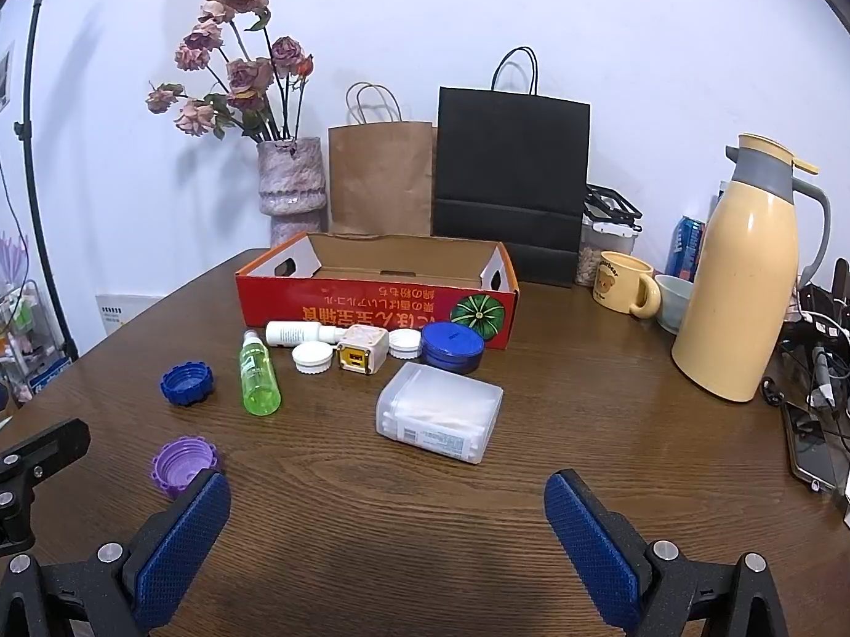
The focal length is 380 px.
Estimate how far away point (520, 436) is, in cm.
29.4
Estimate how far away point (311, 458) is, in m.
0.276
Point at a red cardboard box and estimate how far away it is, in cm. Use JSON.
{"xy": [402, 288], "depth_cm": 39.2}
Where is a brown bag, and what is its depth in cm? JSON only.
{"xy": [378, 163], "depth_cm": 62.0}
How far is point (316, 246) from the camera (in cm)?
61.7
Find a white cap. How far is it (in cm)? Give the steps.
Pixel: (313, 357)
Opposite edges: (292, 357), (332, 357)
Apparent size = 332 - 292 = 40 px
Physical size ≈ 4.0 cm
Depth = focal length × physical size / apparent size = 380 × 4.0 / 40 = 38.0 cm
